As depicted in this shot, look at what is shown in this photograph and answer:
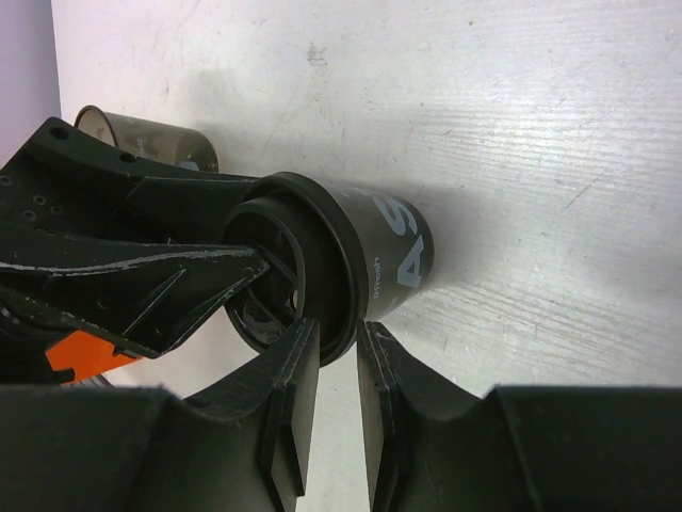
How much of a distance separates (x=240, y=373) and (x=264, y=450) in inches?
1.23

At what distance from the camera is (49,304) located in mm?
173

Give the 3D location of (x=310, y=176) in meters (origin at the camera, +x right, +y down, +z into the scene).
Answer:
(-0.020, -0.055, 0.296)

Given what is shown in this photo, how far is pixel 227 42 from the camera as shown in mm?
330

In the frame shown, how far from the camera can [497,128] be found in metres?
0.212

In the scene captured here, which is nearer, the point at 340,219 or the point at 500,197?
the point at 340,219

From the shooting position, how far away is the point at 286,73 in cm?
29.6

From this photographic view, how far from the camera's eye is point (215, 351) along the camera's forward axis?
412 millimetres

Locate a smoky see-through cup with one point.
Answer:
[149, 137]

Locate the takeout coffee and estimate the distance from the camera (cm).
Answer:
(392, 261), 19.0 cm

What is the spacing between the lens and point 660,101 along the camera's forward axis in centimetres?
17.0

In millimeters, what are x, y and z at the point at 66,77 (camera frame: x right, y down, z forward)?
(-355, -231, 541)

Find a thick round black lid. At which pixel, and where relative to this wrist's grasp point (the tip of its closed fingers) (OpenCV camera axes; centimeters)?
[325,245], offset (-0.2, -2.2, 1.6)

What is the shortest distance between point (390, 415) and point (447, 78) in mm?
199

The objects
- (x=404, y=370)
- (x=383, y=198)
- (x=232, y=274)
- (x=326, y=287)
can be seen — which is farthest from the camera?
(x=383, y=198)

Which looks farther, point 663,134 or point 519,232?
point 519,232

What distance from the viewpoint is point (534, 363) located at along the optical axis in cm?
21.6

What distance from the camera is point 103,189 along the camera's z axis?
0.208 metres

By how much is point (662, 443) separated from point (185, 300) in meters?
0.190

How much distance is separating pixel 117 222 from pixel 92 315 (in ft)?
0.186
